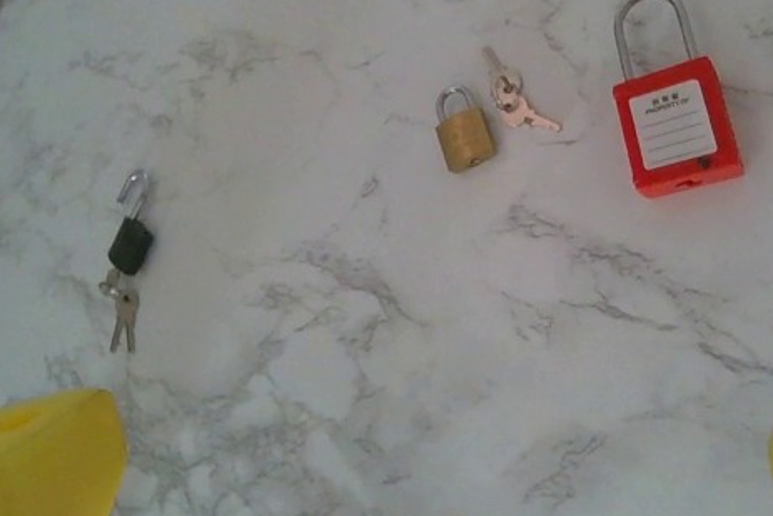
Q: Approaching the red padlock located at 675,131 to sweep it apart from the brass padlock located at 466,134: come at it from the right or left, in camera terms?
A: Left
Q: If you stuck a marker halfway between the brass padlock located at 466,134 and the red padlock located at 675,131, which side of the marker would the red padlock located at 675,131 be on, right or left?
A: Right
